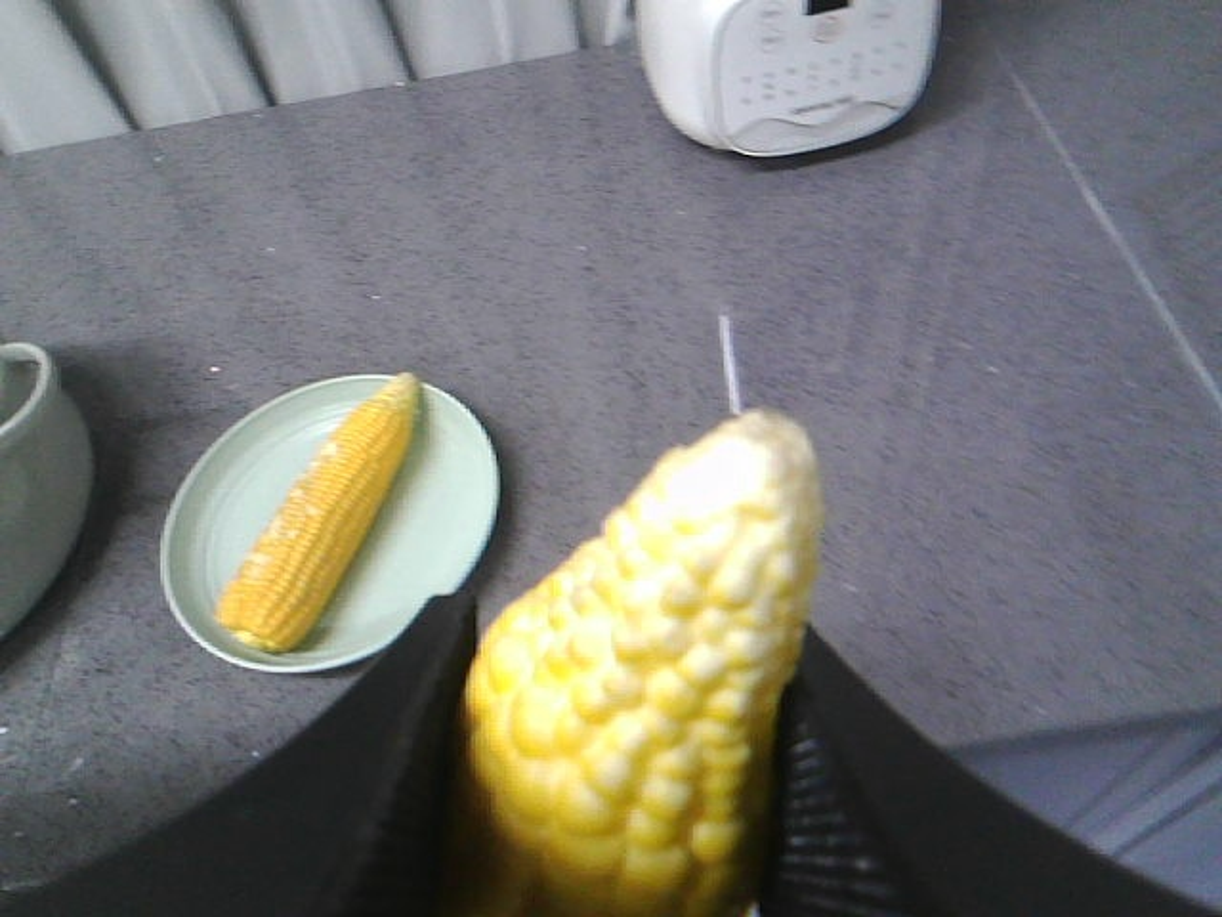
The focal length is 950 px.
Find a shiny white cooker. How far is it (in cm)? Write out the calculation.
Location: (793, 65)
Edges: (648, 79), (928, 79)
Size in the image = 928 - 648 = 280 px
Actual size ≈ 19.8 cm
Depth = focal length × actual size / size in the image = 950 × 19.8 / 280 = 67.2 cm
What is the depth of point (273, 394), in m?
0.633
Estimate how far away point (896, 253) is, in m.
0.628
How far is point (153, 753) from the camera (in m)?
0.493
